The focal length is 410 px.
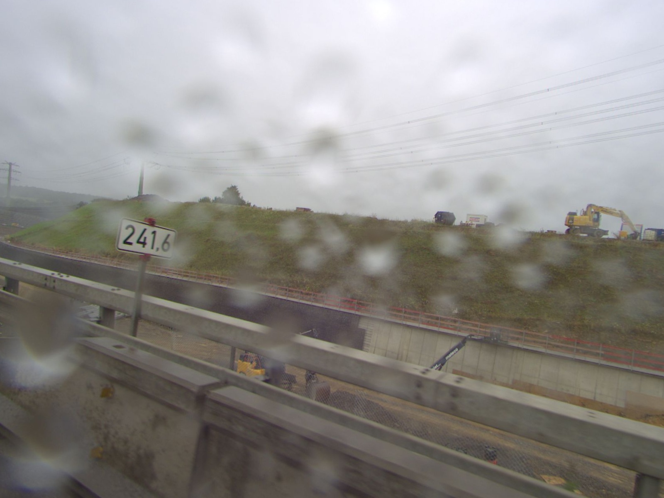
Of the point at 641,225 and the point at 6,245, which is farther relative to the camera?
the point at 641,225

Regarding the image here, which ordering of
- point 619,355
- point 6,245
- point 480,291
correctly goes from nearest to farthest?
point 6,245 → point 619,355 → point 480,291

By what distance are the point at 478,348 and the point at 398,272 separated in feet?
49.9

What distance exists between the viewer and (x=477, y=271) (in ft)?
149

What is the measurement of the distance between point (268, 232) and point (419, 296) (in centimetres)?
3393

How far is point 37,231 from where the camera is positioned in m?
2.93

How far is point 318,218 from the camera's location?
7437 cm

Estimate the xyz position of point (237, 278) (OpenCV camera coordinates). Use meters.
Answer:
(-0.82, 0.25, 3.55)

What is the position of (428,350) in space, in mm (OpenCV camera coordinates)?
(8997, 9074, 37842)

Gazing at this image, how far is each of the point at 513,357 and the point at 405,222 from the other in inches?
1277

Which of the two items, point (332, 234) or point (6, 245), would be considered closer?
point (6, 245)

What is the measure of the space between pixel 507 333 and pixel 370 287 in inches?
673

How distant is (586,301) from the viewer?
37.7 meters

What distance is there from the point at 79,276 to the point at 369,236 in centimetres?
5621

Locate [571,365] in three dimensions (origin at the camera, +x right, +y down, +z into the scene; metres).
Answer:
(18.64, 8.77, 31.57)

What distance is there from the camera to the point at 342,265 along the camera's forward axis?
53.5m

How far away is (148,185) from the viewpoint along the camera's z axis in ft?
11.1

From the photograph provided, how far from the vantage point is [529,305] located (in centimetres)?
3893

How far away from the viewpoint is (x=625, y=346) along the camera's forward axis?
32219mm

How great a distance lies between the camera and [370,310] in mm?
44459

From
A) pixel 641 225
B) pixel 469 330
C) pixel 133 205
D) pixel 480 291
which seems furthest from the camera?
pixel 641 225

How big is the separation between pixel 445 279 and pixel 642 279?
1801cm

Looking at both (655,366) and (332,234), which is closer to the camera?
(655,366)
